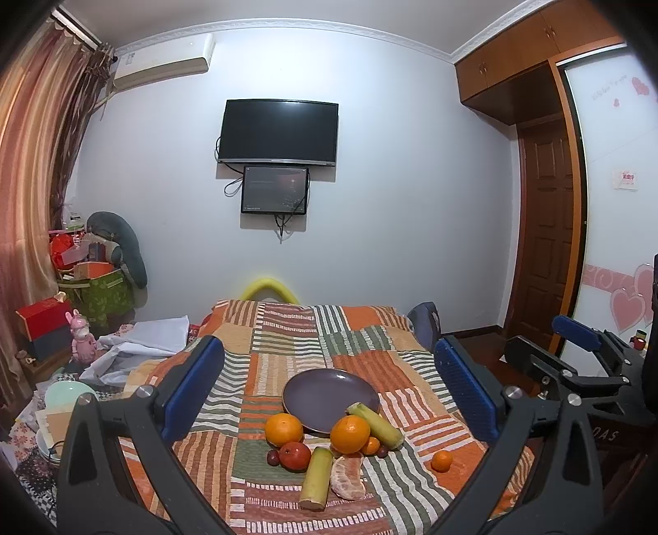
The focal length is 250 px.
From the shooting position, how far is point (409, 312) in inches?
71.65

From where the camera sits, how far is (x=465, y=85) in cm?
145.7

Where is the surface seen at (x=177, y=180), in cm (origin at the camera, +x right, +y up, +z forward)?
(-99.7, 55.3, 136.1)

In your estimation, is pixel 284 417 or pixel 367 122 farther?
pixel 367 122

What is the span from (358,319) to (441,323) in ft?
4.497

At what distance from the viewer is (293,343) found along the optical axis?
2.356 ft

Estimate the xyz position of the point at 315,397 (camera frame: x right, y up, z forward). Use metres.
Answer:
(-0.030, -0.271, 0.469)

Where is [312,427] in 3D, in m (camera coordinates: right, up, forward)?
(-0.030, -0.281, 0.374)

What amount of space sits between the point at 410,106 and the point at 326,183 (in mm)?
898

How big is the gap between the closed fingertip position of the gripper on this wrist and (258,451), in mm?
344

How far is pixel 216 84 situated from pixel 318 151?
2.980ft

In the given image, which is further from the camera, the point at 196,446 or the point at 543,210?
the point at 543,210

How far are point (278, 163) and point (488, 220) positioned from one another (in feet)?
5.639

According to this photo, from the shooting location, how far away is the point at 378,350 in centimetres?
69.1

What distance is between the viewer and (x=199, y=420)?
0.348 metres

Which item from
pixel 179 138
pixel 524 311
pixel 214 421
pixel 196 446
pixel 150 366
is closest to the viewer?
pixel 196 446

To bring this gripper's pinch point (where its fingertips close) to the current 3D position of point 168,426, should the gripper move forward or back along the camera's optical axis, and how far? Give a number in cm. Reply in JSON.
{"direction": "back", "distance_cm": 7.3}

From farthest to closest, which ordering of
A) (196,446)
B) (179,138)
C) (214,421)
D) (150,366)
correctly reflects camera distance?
(179,138), (150,366), (214,421), (196,446)

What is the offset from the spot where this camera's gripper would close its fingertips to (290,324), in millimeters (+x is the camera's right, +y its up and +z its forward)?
(-130, -156, 675)

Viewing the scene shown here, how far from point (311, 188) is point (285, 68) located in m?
0.928

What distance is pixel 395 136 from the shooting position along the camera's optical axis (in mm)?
1564

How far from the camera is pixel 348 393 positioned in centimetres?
49.1

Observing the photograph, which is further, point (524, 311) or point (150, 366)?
point (524, 311)

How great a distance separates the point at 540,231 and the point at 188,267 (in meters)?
2.707

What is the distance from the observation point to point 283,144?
138.3 cm

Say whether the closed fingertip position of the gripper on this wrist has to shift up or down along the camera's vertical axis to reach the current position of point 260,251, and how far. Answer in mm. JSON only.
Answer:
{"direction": "up", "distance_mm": 125}

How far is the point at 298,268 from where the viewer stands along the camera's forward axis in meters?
1.608
